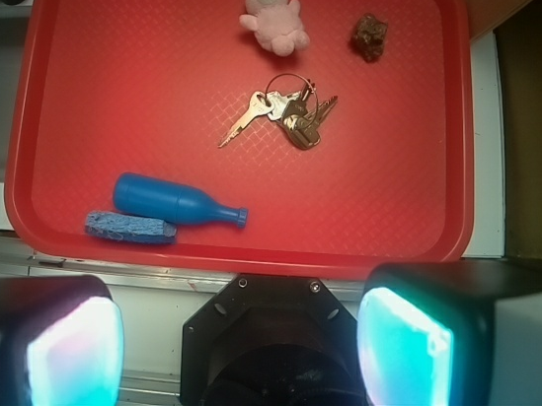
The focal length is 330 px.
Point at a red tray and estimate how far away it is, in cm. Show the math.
Pixel: (127, 82)
Edge pixels: (18, 91), (470, 123)
Apparent span = √((470 − 18)² + (123 − 91)²) = 453 px
Actual span ≈ 42.5 cm
Distance from the camera = focal length × actual span / apparent span = 330 × 42.5 / 453 = 31.0 cm
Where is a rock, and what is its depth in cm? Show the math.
Pixel: (368, 36)
Edge pixels: (361, 55), (378, 20)
Apparent span = √((378 − 361)² + (55 − 20)²) = 39 px
Actual span ≈ 3.6 cm
Distance from the camera = focal length × actual span / apparent span = 330 × 3.6 / 39 = 30.5 cm
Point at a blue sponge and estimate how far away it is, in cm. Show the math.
Pixel: (129, 226)
Edge pixels: (85, 222), (175, 235)
Apparent span = √((175 − 85)² + (235 − 222)²) = 91 px
Actual span ≈ 7.9 cm
Distance from the camera = focal length × actual span / apparent span = 330 × 7.9 / 91 = 28.6 cm
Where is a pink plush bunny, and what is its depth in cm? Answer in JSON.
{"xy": [271, 12], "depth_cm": 29.0}
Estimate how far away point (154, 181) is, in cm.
28.4
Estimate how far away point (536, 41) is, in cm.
26.3
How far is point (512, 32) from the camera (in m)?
0.290
